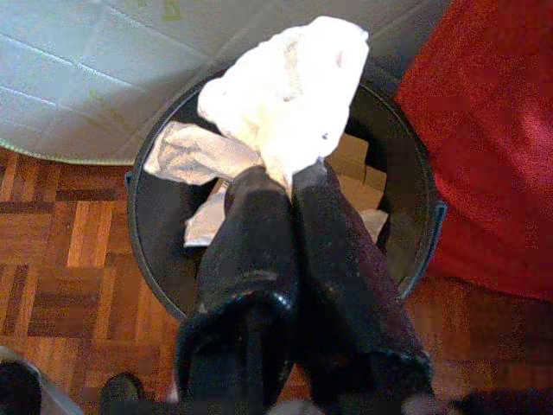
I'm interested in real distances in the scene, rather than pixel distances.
distance from point (467, 135) to point (281, 150) is roughly 23 centimeters
The distance from point (81, 245) to point (19, 29) is 44 centimeters.
Point (503, 245) and point (202, 204) sit about 35 centimeters from each other.
